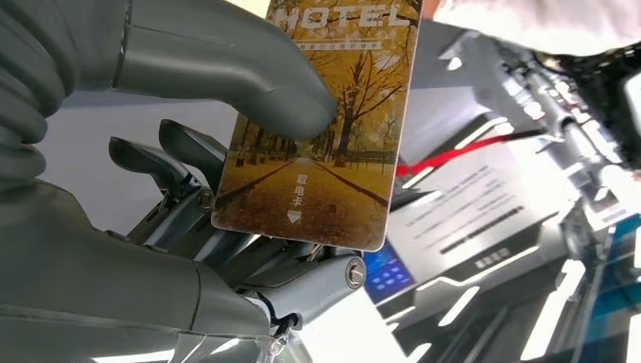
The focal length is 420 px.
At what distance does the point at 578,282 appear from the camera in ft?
14.561

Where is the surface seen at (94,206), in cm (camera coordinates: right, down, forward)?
(-132.3, 14.7, 246.0)

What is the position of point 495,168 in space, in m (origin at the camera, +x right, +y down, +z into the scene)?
(3.146, -0.228, 7.459)

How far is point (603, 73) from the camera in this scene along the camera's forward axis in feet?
5.689

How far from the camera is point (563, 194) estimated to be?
6902mm

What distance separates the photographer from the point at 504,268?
7.470m

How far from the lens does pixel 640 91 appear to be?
5.332ft

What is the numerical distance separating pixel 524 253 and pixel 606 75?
6199 millimetres

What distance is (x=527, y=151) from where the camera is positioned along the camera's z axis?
23.457ft

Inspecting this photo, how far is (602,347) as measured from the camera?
3352 millimetres

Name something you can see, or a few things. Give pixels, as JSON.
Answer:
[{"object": "key card", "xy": [341, 169]}]

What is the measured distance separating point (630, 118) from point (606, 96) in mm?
134

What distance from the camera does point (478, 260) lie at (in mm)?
7810
